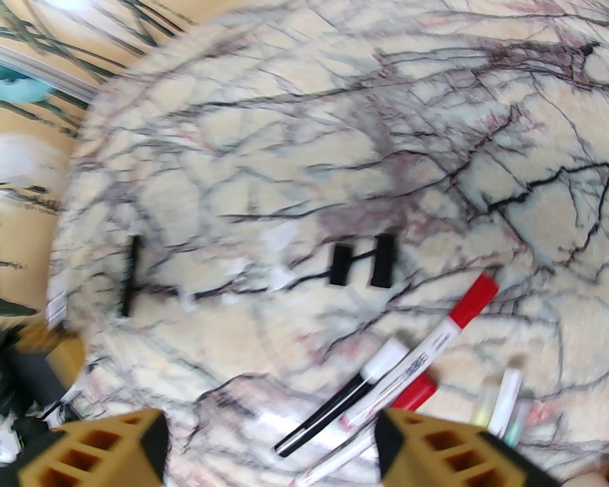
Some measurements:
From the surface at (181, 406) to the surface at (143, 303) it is 13.2 cm.
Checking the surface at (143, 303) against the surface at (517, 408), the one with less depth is the surface at (517, 408).
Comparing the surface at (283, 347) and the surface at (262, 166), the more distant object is the surface at (262, 166).
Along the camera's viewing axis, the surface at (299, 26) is 30.5 cm out.
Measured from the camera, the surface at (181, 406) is 30.0 cm away.
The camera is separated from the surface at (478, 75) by 19.3 cm.
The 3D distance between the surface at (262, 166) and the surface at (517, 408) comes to 29.3 cm.
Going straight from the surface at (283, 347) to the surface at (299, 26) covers 34.3 cm.
